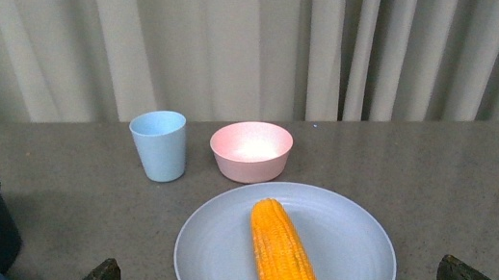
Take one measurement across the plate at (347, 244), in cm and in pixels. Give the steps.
Real size ≈ 21.4 cm
Edges: (173, 258), (395, 269)
Apparent size = √((395 - 173)² + (269 - 258)²) = 222 px
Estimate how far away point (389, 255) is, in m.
0.38
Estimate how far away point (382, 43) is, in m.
0.63
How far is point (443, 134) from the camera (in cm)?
66.1
